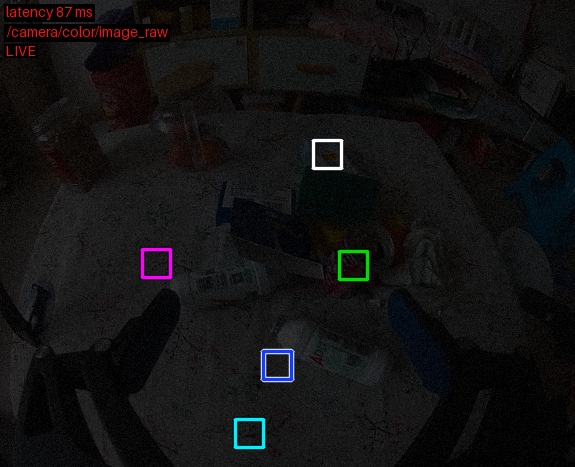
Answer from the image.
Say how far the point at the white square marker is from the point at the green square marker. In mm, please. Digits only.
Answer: 192
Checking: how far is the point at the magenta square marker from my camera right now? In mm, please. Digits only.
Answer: 259
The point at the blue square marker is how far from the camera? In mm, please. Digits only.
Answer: 214
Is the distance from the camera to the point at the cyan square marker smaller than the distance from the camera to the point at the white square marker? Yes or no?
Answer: Yes.
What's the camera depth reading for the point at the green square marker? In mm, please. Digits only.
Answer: 193
